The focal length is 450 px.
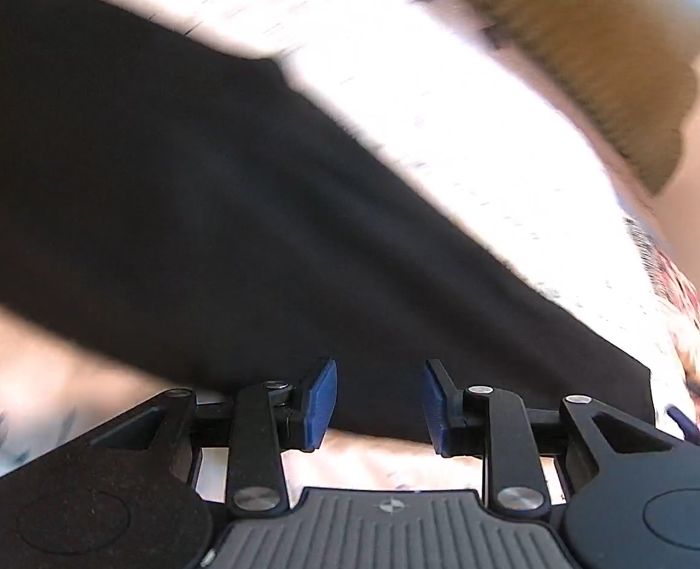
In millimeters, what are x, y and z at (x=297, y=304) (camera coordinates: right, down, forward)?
(-22, 8, 192)

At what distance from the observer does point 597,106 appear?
1555 millimetres

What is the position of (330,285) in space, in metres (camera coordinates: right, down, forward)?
(-0.009, 0.000, 0.204)

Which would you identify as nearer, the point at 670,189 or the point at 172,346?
the point at 172,346

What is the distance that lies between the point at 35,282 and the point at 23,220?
0.085 ft

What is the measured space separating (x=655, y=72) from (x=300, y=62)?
1.808 m

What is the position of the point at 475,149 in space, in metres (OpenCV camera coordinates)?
(0.125, -0.136, 0.427)

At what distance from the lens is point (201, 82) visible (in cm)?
22.6

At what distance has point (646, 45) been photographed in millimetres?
1281

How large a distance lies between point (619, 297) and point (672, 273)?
883mm

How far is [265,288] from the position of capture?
0.618 feet

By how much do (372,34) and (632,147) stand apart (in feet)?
6.138

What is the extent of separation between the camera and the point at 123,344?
5.78 inches

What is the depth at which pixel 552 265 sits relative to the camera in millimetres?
408

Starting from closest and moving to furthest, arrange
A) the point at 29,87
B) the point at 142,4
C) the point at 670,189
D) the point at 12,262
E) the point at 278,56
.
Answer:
1. the point at 12,262
2. the point at 29,87
3. the point at 142,4
4. the point at 278,56
5. the point at 670,189

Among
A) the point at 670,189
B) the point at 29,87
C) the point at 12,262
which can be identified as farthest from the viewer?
the point at 670,189

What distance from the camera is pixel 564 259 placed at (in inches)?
17.37

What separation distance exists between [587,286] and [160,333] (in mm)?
438

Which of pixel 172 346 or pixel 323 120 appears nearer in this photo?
pixel 172 346

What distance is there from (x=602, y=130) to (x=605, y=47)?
0.433 meters

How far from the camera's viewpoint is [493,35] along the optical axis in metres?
1.071

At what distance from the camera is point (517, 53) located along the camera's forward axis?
53.61 inches

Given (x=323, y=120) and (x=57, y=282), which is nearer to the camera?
(x=57, y=282)
